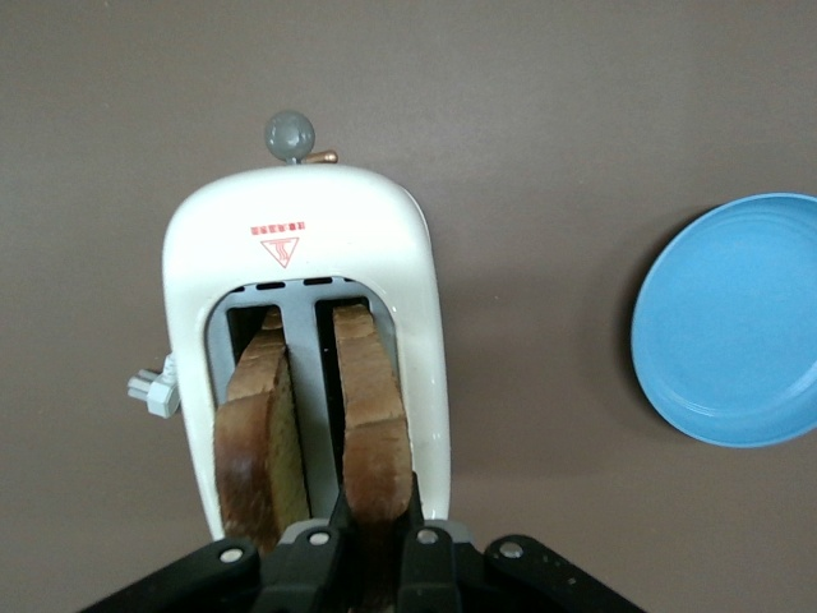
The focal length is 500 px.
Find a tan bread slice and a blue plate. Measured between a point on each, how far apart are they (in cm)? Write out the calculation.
Tan bread slice: at (259, 471), depth: about 17.9 cm
Blue plate: at (724, 318), depth: about 39.1 cm
Offset across the image: about 30.8 cm
Depth offset = 39.1 - 17.9 = 21.2 cm
Straight-line distance = sqrt(offset across the image^2 + depth offset^2) = sqrt(30.8^2 + 21.2^2) = 37.4 cm
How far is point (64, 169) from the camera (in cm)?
36.5
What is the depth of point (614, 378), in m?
0.405
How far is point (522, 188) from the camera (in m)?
0.374
